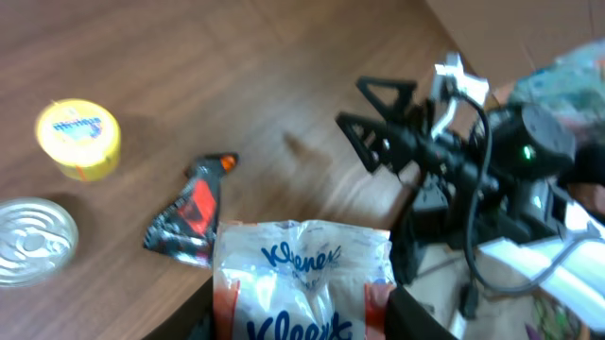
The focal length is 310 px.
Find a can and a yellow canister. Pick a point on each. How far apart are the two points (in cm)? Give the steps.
Can: pixel (39, 230), depth: about 27.0 cm
Yellow canister: pixel (77, 127), depth: about 25.1 cm
Gap across the image: about 10.2 cm
Depth gap = 27.0 - 25.1 = 1.9 cm
Distance = sqrt(gap across the image^2 + depth gap^2) = sqrt(10.2^2 + 1.9^2) = 10.4 cm
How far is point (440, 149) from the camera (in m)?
0.34
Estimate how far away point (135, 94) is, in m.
0.37
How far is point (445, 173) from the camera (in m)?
0.35
